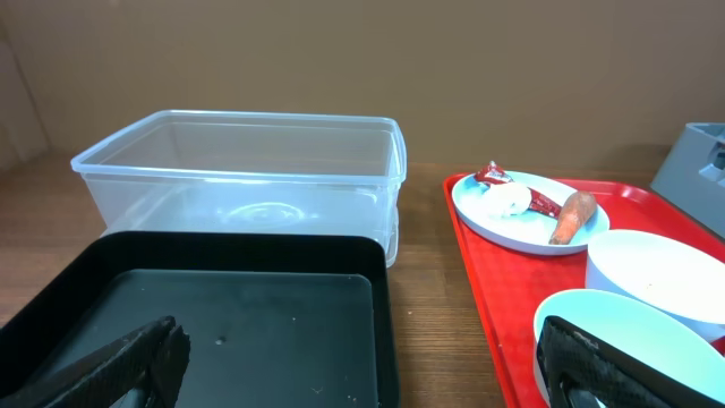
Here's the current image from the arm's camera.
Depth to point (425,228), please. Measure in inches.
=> It's roughly 17.5 inches from the lens.
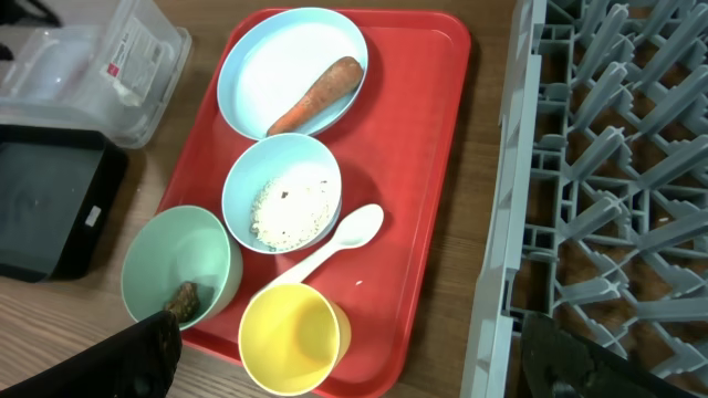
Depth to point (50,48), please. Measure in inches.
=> It's roughly 22.4 inches from the lens.
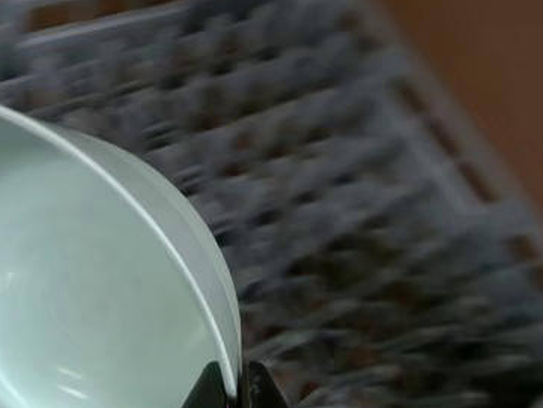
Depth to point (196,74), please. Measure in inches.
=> It's roughly 18.7 inches from the lens.
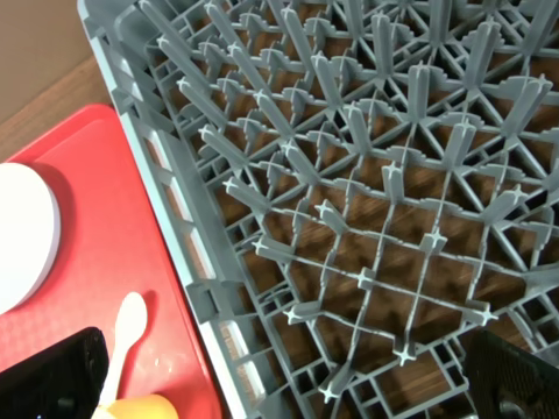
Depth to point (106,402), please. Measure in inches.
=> It's roughly 14.8 inches from the lens.
